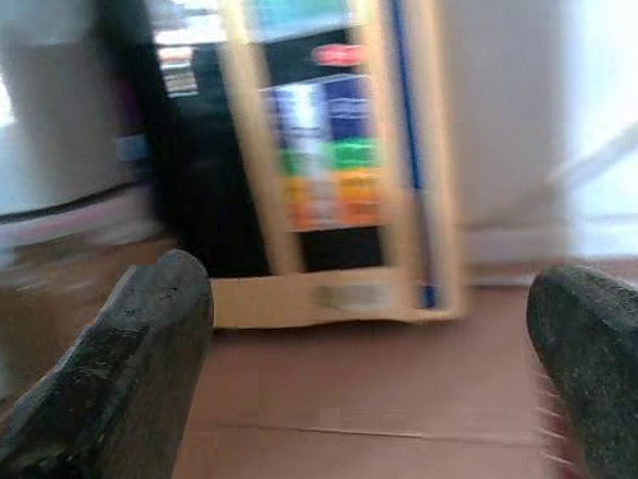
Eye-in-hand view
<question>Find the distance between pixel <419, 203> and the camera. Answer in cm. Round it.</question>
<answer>35 centimeters</answer>
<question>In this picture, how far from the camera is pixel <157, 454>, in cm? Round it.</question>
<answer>7 centimeters</answer>
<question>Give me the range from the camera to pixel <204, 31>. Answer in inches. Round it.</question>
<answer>14 inches</answer>
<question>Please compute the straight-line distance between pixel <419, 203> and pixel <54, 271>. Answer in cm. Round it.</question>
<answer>24 centimeters</answer>
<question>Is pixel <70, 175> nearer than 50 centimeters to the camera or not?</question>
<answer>yes</answer>
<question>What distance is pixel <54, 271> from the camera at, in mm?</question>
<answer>326 millimeters</answer>
